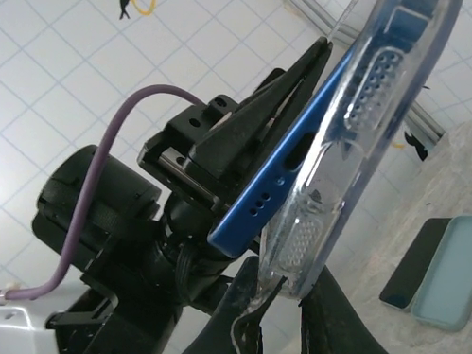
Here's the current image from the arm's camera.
> Find which of the phone case seen at (373, 103) and the pale green case seen at (458, 271) is closer to the robot's fingertips.
phone case
